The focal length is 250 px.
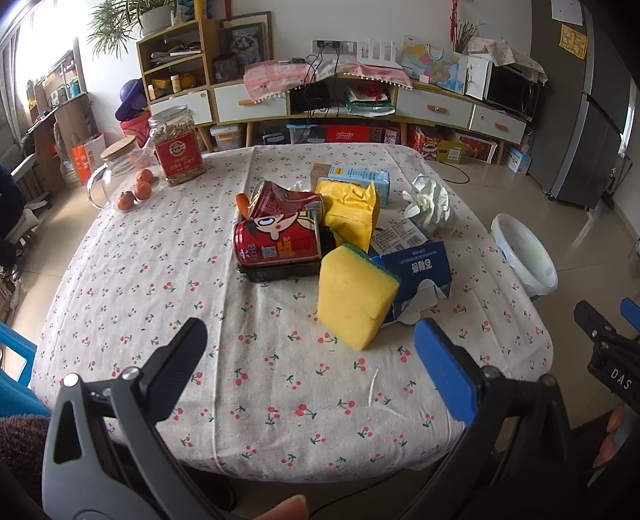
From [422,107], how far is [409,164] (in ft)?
2.87

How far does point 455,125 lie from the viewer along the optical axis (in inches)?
41.95

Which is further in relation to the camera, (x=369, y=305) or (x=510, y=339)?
(x=510, y=339)

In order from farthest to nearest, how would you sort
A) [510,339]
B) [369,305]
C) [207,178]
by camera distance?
[207,178] > [510,339] > [369,305]

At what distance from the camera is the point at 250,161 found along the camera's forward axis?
47.0cm

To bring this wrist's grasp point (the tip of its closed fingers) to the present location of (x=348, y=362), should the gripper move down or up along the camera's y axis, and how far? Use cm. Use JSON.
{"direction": "down", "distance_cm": 6.9}

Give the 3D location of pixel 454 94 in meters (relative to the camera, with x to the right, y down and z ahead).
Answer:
(0.795, -0.861, 0.973)

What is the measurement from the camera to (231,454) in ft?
0.47

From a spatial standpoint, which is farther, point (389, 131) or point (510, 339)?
point (389, 131)

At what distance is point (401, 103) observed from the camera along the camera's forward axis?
102.0 centimetres

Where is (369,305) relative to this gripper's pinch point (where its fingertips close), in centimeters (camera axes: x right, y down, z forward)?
(4.3, 0.4, 3.9)

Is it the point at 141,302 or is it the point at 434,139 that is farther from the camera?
the point at 434,139

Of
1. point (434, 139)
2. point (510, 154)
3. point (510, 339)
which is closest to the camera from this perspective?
point (510, 339)

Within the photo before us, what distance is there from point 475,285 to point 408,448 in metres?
0.21

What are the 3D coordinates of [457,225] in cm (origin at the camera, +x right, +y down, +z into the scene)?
(23.6, -4.1, 34.0)

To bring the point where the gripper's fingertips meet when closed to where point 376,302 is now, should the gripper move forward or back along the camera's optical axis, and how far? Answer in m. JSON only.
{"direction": "forward", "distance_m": 0.034}

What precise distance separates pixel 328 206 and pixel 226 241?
5.58 inches

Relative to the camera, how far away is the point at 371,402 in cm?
18.1

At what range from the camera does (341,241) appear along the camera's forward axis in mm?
264

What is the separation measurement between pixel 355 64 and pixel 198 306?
4.083 feet

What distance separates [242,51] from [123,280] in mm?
1371

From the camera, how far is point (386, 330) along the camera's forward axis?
0.23m

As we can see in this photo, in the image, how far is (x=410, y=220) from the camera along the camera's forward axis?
0.30 metres

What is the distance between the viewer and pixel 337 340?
0.745 ft

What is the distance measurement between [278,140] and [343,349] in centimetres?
110.0

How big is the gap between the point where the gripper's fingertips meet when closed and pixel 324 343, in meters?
0.11

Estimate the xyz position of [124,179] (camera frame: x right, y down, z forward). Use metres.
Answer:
(-0.355, -0.138, 0.360)
